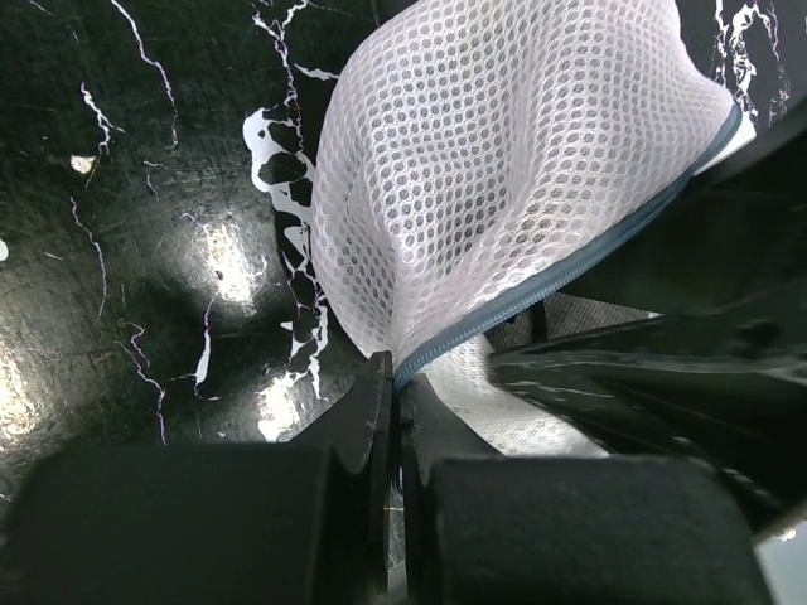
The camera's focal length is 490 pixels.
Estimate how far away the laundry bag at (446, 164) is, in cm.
14.0
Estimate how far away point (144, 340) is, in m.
0.163
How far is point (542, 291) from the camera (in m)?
0.113
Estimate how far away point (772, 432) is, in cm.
10.7
